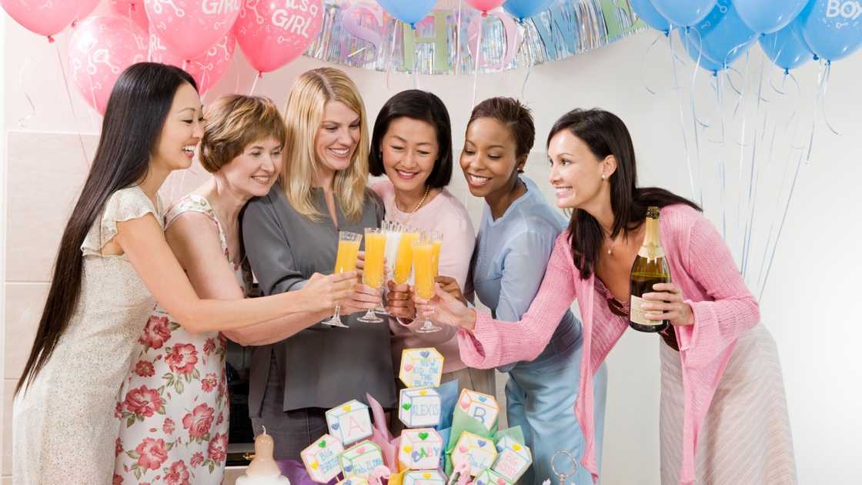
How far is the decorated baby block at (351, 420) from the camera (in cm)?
186.8
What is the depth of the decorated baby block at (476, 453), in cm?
185.9
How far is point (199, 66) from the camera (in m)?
2.730
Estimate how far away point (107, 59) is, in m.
2.670
